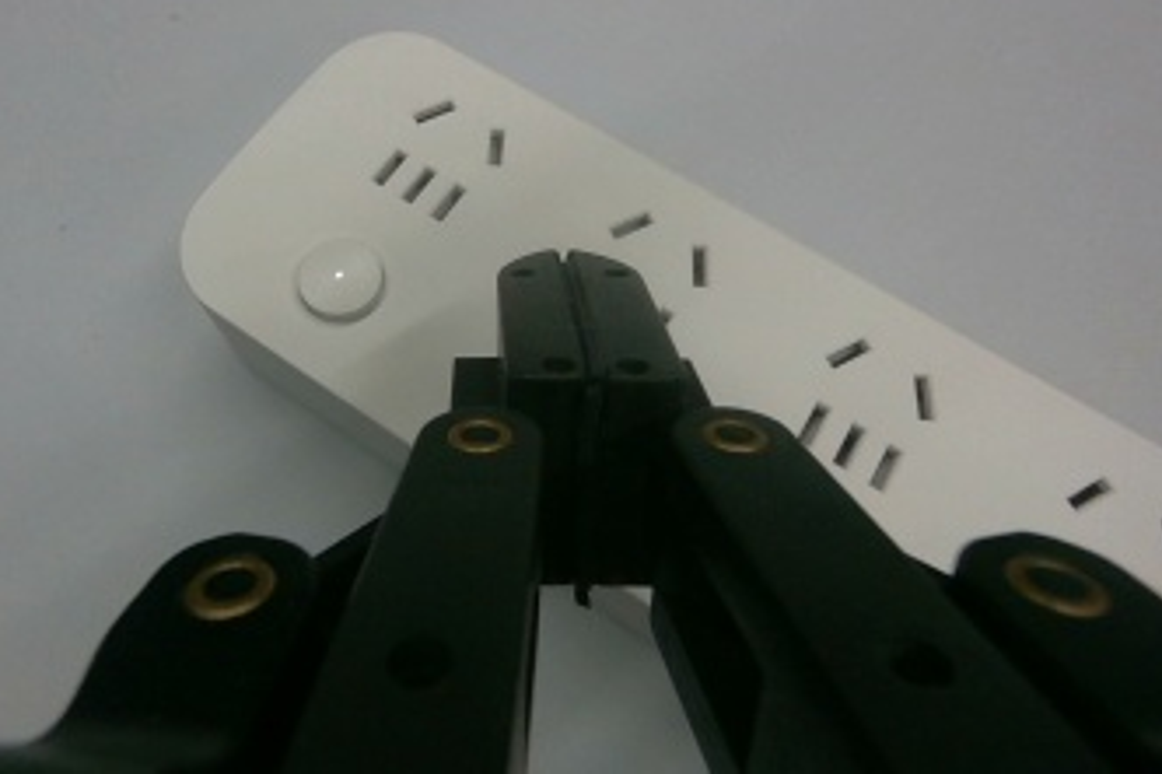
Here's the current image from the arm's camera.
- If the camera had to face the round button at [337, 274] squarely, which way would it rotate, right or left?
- left
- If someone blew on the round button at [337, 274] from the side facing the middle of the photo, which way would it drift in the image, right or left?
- left
